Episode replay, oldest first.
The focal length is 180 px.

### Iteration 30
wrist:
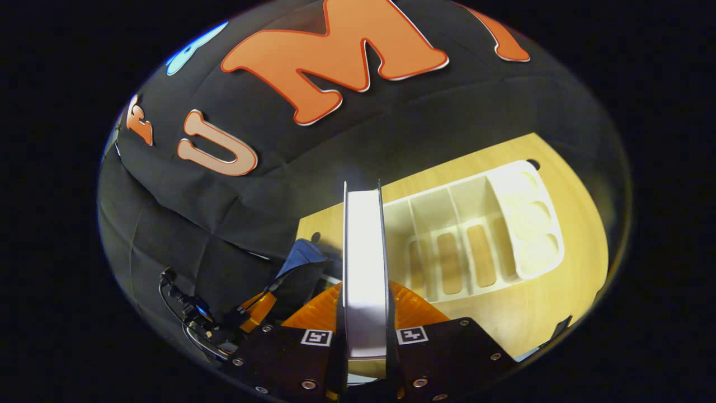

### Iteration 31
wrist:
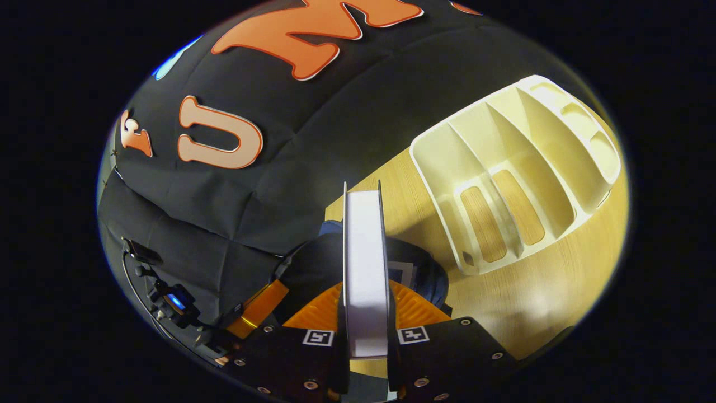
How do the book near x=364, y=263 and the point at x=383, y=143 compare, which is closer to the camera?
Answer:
the book near x=364, y=263
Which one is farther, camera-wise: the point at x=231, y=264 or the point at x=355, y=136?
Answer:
the point at x=231, y=264
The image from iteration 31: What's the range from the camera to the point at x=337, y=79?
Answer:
roughly 29.6 centimetres
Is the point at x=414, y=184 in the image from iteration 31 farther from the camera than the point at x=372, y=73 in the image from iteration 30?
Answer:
yes
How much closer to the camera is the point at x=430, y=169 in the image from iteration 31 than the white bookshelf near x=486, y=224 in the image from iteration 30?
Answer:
7.1 centimetres
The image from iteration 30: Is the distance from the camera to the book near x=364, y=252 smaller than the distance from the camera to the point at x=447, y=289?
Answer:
yes
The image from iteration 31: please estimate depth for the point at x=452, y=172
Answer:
roughly 33.4 centimetres
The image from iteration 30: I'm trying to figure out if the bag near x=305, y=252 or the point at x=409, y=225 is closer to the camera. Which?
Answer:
the point at x=409, y=225
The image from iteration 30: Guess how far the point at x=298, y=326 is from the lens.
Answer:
roughly 7.4 centimetres
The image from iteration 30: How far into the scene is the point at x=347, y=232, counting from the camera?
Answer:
roughly 14.0 centimetres
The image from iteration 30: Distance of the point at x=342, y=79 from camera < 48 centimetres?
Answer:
yes
